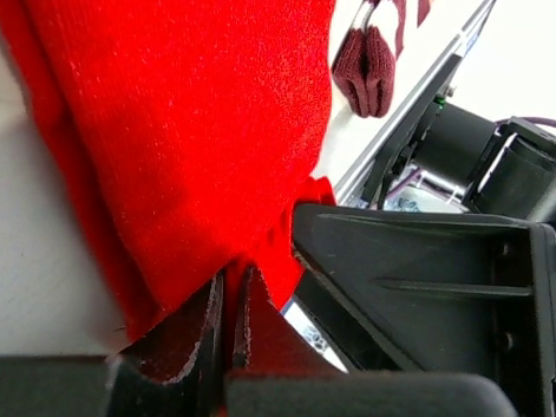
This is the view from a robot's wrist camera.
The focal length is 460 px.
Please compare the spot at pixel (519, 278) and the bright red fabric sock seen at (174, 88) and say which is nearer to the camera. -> The bright red fabric sock seen at (174, 88).
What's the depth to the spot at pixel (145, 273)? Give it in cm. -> Roughly 9.9 cm.
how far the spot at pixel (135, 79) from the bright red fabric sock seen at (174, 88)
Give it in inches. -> Roughly 0.4 in.
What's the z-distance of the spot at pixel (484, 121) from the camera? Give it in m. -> Roughly 0.407 m.
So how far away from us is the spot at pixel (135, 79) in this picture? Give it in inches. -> Roughly 2.8 in.
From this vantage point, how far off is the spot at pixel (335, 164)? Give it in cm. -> Roughly 25.0 cm.
